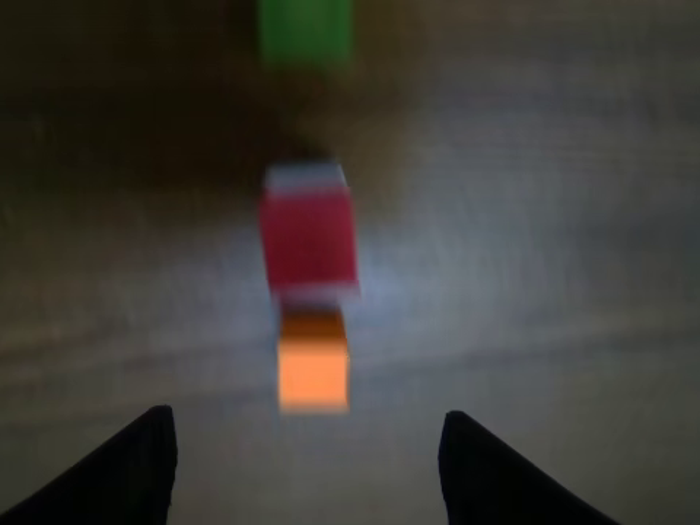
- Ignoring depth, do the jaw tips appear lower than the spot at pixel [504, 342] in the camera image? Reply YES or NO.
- YES
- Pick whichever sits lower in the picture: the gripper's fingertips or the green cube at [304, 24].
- The gripper's fingertips
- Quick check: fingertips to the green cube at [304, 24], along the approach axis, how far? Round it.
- Around 0.07 m
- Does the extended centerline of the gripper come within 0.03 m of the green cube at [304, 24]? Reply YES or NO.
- NO
